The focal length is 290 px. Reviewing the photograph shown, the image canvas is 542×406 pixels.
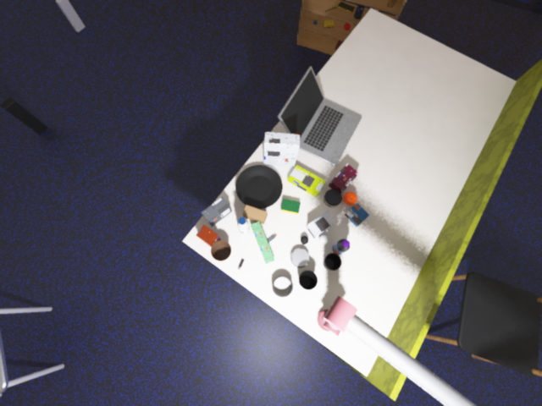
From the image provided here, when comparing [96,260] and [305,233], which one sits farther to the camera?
[96,260]

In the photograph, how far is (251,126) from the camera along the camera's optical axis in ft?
8.081

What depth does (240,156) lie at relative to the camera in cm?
236.8

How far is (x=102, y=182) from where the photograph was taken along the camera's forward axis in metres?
2.259

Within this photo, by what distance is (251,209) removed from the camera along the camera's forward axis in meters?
1.315

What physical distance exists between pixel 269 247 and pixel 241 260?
5.51 inches

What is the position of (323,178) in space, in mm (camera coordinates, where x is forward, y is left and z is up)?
(1445, -261, 125)

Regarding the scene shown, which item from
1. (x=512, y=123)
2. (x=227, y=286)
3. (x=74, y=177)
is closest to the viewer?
(x=512, y=123)

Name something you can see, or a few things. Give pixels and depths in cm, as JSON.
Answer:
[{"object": "can", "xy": [300, 258], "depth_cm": 127.9}, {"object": "laptop", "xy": [318, 121], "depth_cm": 153.6}, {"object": "box", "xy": [306, 181], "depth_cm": 139.7}]

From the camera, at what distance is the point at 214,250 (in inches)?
50.24

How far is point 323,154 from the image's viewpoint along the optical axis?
1474mm

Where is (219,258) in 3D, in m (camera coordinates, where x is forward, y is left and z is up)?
(1.298, 0.231, -0.250)

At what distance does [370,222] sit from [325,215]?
24.3 centimetres

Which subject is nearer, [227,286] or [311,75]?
[311,75]

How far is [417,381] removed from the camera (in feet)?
2.485

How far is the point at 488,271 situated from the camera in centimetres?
213.2

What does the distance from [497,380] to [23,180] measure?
370.0cm

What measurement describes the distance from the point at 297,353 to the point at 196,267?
0.904 meters
